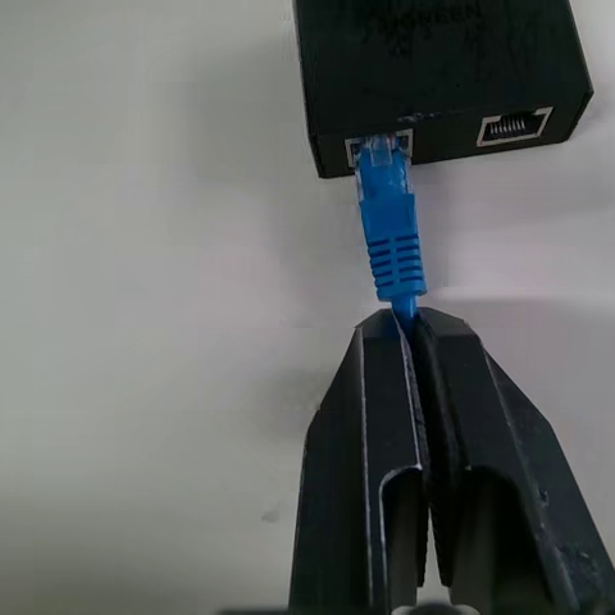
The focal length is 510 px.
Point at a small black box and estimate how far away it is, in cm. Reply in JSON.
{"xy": [468, 77], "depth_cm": 9.6}
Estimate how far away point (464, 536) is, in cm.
6.2
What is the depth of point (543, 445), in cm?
6.4
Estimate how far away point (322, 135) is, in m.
0.095
